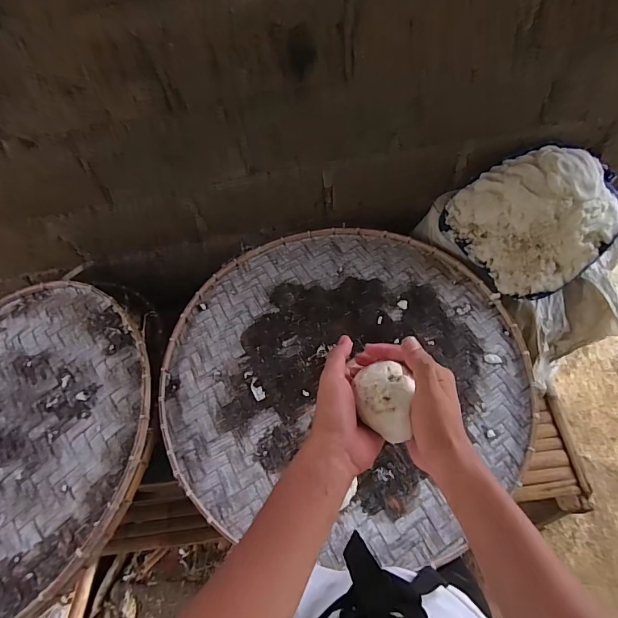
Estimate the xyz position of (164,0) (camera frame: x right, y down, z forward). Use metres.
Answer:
(-0.208, -0.444, 0.587)

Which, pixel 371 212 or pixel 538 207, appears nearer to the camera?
pixel 538 207

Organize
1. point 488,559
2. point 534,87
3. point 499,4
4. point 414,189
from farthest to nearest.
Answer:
1. point 414,189
2. point 534,87
3. point 499,4
4. point 488,559

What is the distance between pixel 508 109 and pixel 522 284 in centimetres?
35.4

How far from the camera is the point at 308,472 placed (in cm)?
38.1

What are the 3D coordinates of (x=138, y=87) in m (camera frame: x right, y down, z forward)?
(-0.287, -0.371, 0.685)

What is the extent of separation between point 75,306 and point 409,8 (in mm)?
892

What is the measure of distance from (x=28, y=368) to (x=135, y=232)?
0.377 m

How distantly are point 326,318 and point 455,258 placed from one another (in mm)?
327

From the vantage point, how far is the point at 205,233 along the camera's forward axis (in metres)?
1.027

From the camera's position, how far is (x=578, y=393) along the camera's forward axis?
1.346 meters

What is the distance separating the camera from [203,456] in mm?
740

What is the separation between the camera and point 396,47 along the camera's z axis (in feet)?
2.291

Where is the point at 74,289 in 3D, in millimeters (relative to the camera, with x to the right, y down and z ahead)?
(-559, -47, 971)

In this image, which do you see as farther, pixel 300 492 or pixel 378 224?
pixel 378 224

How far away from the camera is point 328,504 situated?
37.3 centimetres

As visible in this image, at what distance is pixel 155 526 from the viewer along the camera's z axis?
0.949m

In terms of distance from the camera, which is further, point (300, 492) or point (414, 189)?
point (414, 189)

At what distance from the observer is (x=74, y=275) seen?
1.019m

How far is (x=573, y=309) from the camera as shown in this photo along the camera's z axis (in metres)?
0.939

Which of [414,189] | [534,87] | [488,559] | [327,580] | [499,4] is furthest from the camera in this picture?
[414,189]

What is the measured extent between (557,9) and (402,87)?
10.31 inches

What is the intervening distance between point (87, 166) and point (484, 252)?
843 millimetres
